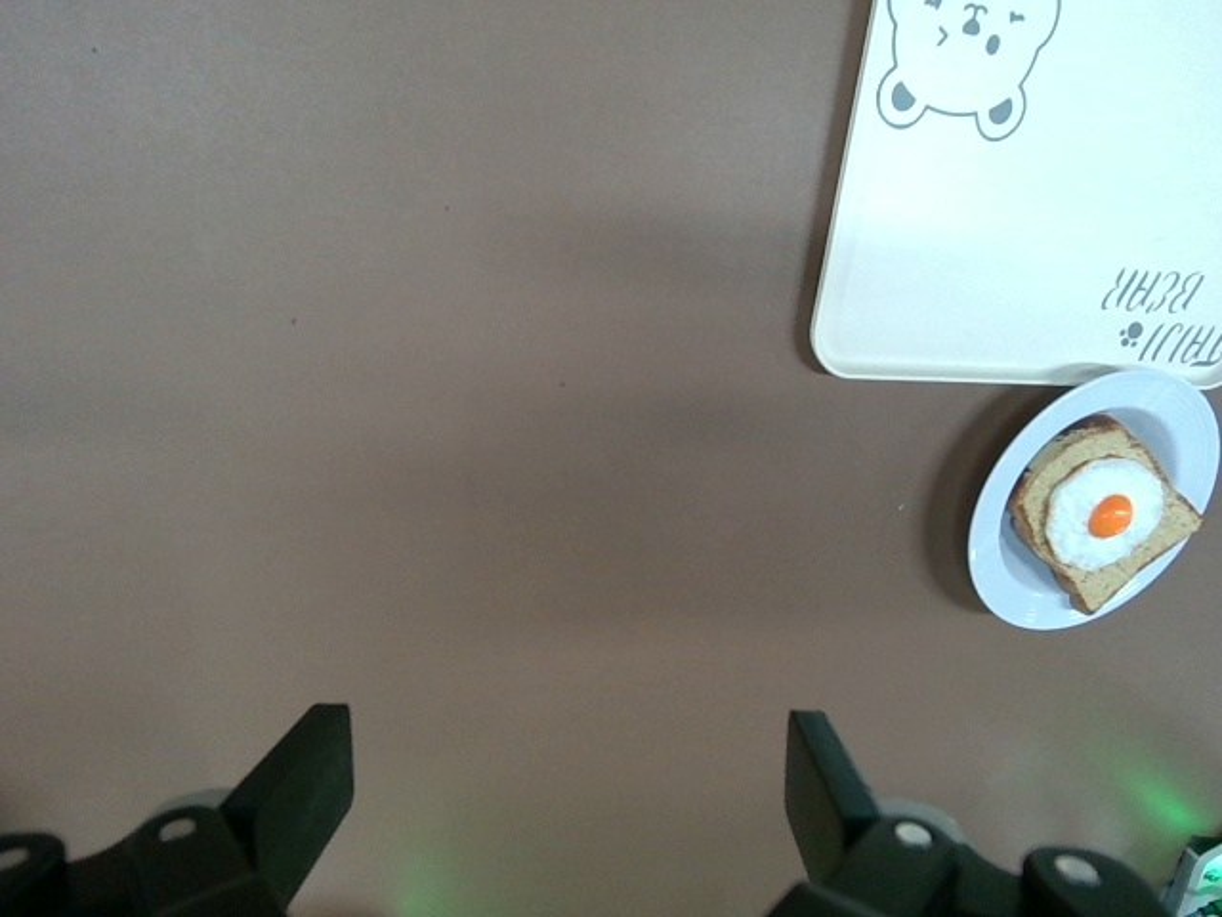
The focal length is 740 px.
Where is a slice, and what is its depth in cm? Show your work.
Pixel: (1096, 438)
Endpoints: (1037, 555), (1155, 460)
Size in pixels = sqrt((1155 - 1037)^2 + (555 - 460)^2) = 151 px
Real size: about 10.8 cm
Distance from the camera = focal length * real size / size in pixels = 740 * 10.8 / 151 = 52.9 cm
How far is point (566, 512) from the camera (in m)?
0.493
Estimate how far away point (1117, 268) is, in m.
0.517
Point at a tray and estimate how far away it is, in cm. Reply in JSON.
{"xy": [1024, 234], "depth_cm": 49.0}
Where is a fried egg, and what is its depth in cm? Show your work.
Pixel: (1104, 507)
Endpoints: (1057, 557), (1146, 468)
Size in pixels = sqrt((1146 - 1057)^2 + (557 - 468)^2) = 126 px
Real size: about 9.0 cm
Distance from the camera = focal length * real size / size in pixels = 740 * 9.0 / 126 = 52.9 cm
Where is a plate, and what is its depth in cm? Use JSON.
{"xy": [1169, 415], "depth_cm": 54.3}
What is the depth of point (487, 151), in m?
0.399
